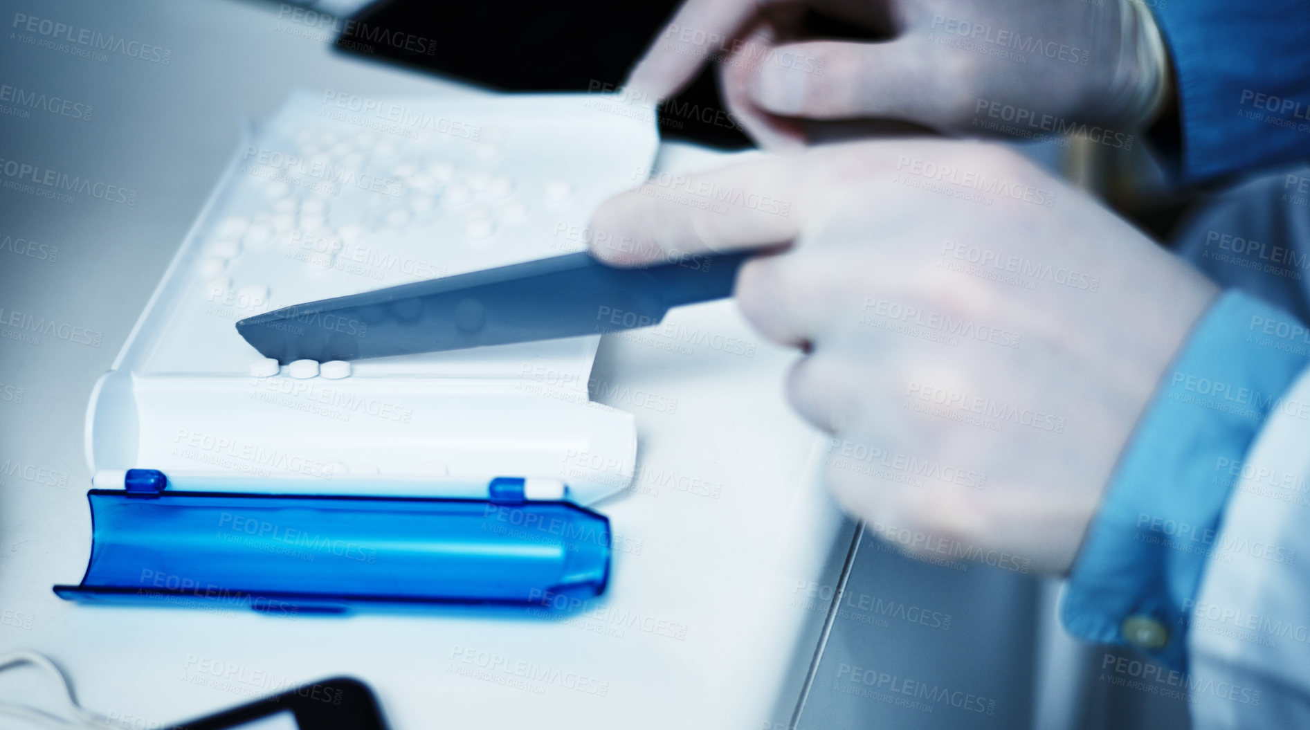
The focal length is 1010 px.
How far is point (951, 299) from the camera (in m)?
0.243
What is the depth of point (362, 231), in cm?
33.2
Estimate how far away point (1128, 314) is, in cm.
24.4
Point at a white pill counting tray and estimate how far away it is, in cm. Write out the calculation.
Pixel: (354, 243)
Edges: (86, 455), (657, 144)
Span in the image = sqrt((657 - 86)**2 + (455 - 144)**2) = 650 px
Physical span ~ 20.0 cm
Distance = focal length * physical span / span in the image = 1010 * 20.0 / 650 = 31.1 cm
